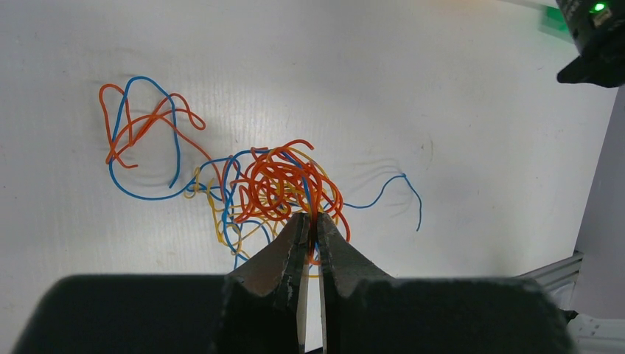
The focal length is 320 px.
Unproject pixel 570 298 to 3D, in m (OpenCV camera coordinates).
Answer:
(0.577, 0.273, 0.719)

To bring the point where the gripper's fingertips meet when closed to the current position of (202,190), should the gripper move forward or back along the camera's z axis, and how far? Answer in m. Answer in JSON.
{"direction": "forward", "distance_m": 0.117}

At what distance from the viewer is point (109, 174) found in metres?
0.23

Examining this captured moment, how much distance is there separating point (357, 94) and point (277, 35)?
0.314 feet

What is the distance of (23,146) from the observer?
0.20 metres

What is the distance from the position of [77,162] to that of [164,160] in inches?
2.14

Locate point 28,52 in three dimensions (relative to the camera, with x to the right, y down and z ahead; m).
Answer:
(-0.173, -0.075, 0.196)

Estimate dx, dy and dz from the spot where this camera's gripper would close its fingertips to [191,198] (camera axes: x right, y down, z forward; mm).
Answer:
(-99, -2, 114)

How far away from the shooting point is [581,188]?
2.053 feet

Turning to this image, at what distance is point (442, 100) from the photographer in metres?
0.38

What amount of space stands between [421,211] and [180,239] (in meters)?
0.28

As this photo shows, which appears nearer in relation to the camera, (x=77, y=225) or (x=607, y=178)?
(x=77, y=225)

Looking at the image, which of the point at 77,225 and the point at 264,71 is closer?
the point at 77,225

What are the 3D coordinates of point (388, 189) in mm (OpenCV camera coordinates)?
(84, 13, 369)

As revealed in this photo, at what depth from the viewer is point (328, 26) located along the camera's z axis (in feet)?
0.94

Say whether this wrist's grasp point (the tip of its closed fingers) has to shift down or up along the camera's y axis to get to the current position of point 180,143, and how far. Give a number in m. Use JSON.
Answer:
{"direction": "up", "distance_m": 0.044}

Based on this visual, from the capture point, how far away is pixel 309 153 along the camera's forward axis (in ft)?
1.01

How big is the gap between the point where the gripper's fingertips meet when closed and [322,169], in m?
0.17

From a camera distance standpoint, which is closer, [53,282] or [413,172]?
[53,282]

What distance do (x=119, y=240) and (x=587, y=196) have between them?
2.655ft

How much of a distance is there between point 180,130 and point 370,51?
0.625 feet

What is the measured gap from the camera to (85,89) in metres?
0.21

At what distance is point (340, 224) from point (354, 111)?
118 millimetres

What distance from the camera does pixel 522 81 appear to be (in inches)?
17.59

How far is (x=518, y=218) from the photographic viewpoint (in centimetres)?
52.8

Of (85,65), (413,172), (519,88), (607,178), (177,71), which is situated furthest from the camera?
(607,178)

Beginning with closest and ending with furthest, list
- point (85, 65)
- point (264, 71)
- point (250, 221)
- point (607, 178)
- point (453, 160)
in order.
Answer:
1. point (85, 65)
2. point (264, 71)
3. point (250, 221)
4. point (453, 160)
5. point (607, 178)
